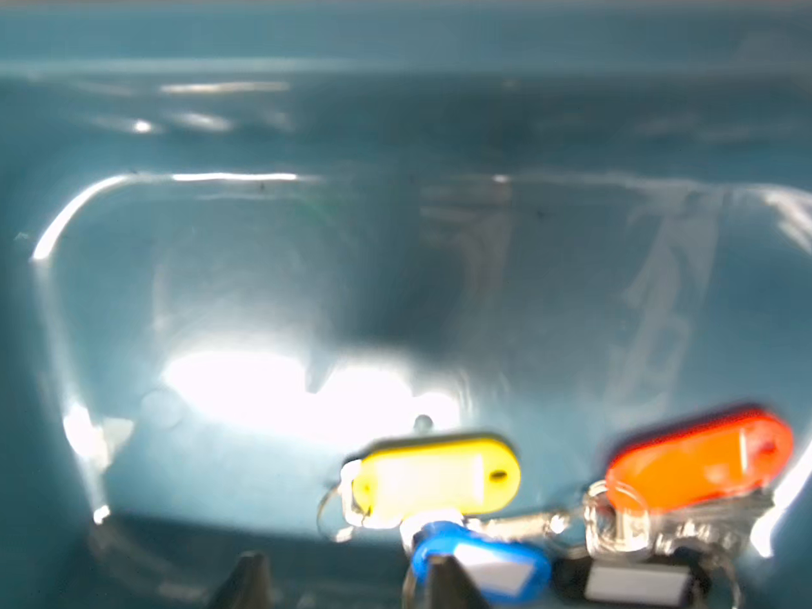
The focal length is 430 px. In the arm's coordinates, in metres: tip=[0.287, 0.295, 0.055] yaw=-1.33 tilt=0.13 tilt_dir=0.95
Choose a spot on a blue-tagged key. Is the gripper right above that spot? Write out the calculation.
Blue-tagged key: pixel (489, 560)
Spot straight below the gripper: (374, 457)
Gap right in the picture ≈ 0.038 m
Gap up in the picture ≈ -0.034 m
Picture right, in the arm's axes = (cos(yaw), sin(yaw)) = (cos(-1.33), sin(-1.33)) = (0.238, -0.971)
Picture up, in the arm's axes = (-sin(yaw), cos(yaw)) = (0.971, 0.238)
Move = gap right × picture right + gap up × picture up = 0.038 × (0.238, -0.971) + (-0.034) × (0.971, 0.238) = (-0.024, -0.045) m
Target = tip + move = (0.287, 0.295) + (-0.024, -0.045) = (0.263, 0.250) m
Length of the move = √((-0.024)² + (-0.045)²) = 0.051 m
Lined up (within 0.02 m)? 0.051 ≥ 0.02, so no
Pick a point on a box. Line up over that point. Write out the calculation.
Box: pixel (362, 139)
Spot straight below the gripper: (374, 457)
Gap right in the picture ≈ -0.004 m
Gap up in the picture ≈ 0.083 m
Picture right, in the arm's axes = (cos(yaw), sin(yaw)) = (cos(-1.33), sin(-1.33)) = (0.238, -0.971)
Picture up, in the arm's axes = (-sin(yaw), cos(yaw)) = (0.971, 0.238)
Move = gap right × picture right + gap up × picture up = -0.004 × (0.238, -0.971) + 0.083 × (0.971, 0.238) = (0.080, 0.024) m
Target = tip + move = (0.287, 0.295) + (0.080, 0.024) = (0.367, 0.319) m
Length of the move = √(0.080² + 0.024²) = 0.084 m
Lined up before moving (within 0.02 m)? 0.084 ≥ 0.02, so no
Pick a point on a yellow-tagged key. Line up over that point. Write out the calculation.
Yellow-tagged key: pixel (436, 473)
Spot straight below the gripper: (374, 457)
Gap right in the picture ≈ 0.020 m
Gap up in the picture ≈ -0.004 m
Picture right, in the arm's axes = (cos(yaw), sin(yaw)) = (cos(-1.33), sin(-1.33)) = (0.238, -0.971)
Picture up, in the arm's axes = (-sin(yaw), cos(yaw)) = (0.971, 0.238)
Move = gap right × picture right + gap up × picture up = 0.020 × (0.238, -0.971) + (-0.004) × (0.971, 0.238) = (0.001, -0.020) m
Target = tip + move = (0.287, 0.295) + (0.001, -0.020) = (0.288, 0.275) m
Length of the move = √(0.001² + (-0.020)²) = 0.02002 m
Lined up before moving (within 0.02 m)? 0.02002 ≥ 0.02, so no
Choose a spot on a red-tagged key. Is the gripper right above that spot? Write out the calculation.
Red-tagged key: pixel (696, 461)
Spot straight below the gripper: (374, 457)
Gap right in the picture ≈ 0.093 m
Gap up in the picture ≈ 0.004 m
Picture right, in the arm's axes = (cos(yaw), sin(yaw)) = (cos(-1.33), sin(-1.33)) = (0.238, -0.971)
Picture up, in the arm's axes = (-sin(yaw), cos(yaw)) = (0.971, 0.238)
Move = gap right × picture right + gap up × picture up = 0.093 × (0.238, -0.971) + 0.004 × (0.971, 0.238) = (0.026, -0.089) m
Target = tip + move = (0.287, 0.295) + (0.026, -0.089) = (0.313, 0.206) m
Length of the move = √(0.026² + (-0.089)²) = 0.093 m
Lined up (within 0.02 m)? 0.093 ≥ 0.02, so no
